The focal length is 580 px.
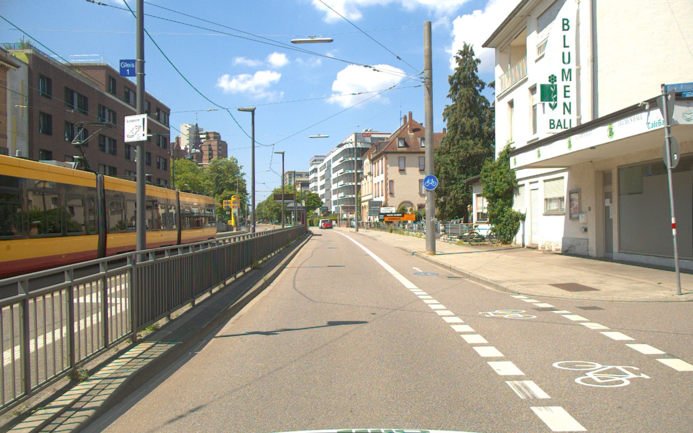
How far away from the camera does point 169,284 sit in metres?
7.73

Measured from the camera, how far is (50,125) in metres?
49.0

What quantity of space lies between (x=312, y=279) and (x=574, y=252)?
35.2ft

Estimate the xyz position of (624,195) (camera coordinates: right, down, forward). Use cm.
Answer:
(828, -50, 1770)

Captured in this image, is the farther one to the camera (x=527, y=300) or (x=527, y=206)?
(x=527, y=206)

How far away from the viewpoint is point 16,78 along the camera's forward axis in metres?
44.0

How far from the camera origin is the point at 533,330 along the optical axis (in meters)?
7.64

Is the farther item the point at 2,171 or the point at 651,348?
the point at 2,171

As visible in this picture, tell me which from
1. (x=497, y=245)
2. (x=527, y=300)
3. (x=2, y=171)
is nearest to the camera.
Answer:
(x=527, y=300)

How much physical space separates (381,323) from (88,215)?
15205mm

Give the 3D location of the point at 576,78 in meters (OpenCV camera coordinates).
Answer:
(7.83, -4.47, 20.35)

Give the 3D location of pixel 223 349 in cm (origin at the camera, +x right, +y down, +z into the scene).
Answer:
(-151, 152, 685)

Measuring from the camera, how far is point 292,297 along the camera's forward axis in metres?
11.3

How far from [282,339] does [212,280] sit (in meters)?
3.69

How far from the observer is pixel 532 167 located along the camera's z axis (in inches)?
830

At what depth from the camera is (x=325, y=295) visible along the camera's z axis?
11651 millimetres

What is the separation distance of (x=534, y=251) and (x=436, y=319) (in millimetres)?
16051

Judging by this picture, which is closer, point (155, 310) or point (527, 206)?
point (155, 310)

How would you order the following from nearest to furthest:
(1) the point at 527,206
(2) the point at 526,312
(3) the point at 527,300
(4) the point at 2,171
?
(2) the point at 526,312, (3) the point at 527,300, (4) the point at 2,171, (1) the point at 527,206

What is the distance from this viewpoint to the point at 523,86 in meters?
26.0

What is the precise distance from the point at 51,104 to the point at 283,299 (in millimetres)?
46005

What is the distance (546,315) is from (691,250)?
7.57 m

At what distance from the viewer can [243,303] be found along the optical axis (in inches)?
399
